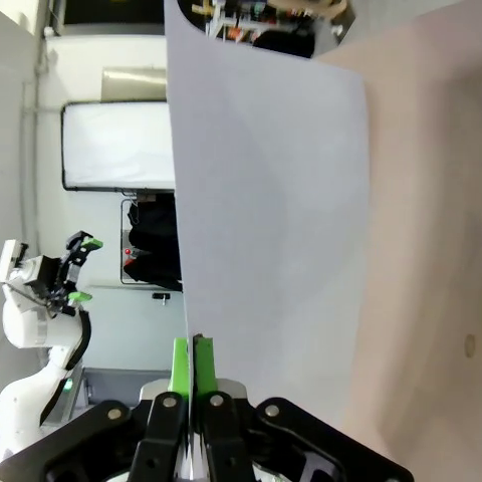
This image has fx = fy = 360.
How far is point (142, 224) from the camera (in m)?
4.122
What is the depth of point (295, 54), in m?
2.290
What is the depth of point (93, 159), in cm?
394.2
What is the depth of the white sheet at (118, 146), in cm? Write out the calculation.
Real size ≈ 97.1 cm
Endpoints: (118, 102), (118, 187)
Apparent size = 187 - 102 = 85 px
Depth = focal length * real size / apparent size = 360 * 97.1 / 85 = 411.2 cm
